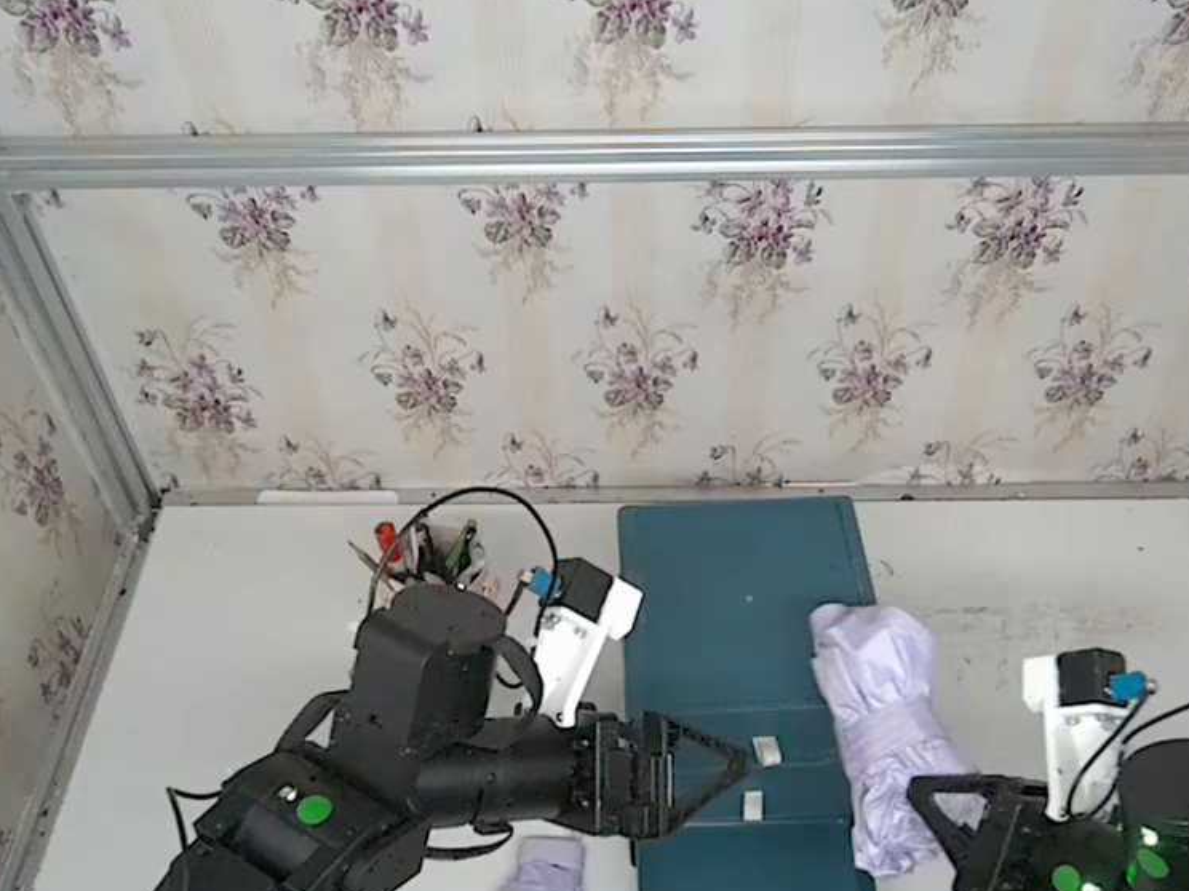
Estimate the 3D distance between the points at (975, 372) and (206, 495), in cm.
81.7
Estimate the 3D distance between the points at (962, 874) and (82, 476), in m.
0.96
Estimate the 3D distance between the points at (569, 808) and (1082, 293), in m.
0.77
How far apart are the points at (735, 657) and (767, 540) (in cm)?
11.6
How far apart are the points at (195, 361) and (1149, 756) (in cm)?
95.5
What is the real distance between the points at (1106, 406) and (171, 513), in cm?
98.4
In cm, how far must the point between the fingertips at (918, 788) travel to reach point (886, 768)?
2.3
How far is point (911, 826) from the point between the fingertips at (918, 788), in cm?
2.9
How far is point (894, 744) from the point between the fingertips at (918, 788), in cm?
3.0
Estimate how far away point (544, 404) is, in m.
1.19
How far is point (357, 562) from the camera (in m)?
0.98
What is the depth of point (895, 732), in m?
0.72
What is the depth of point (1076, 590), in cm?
116.1
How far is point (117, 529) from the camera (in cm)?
124.0
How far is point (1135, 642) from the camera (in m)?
1.10
